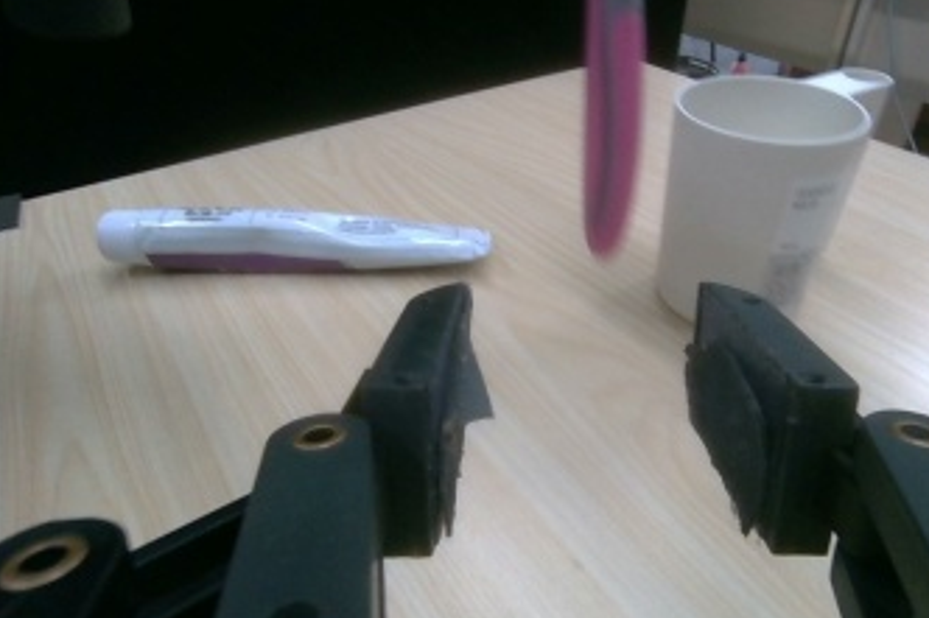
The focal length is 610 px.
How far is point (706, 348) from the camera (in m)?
0.10
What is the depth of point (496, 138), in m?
0.44
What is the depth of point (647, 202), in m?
0.37
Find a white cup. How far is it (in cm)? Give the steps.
Pixel: (759, 191)
Edge pixels: (668, 185), (843, 203)
Size in pixels = √((843 − 668)² + (203 − 185)²) = 176 px
True size ≈ 6.8 cm
Distance from the camera = focal length × true size ÷ size in pixels = 610 × 6.8 ÷ 176 = 23.6 cm
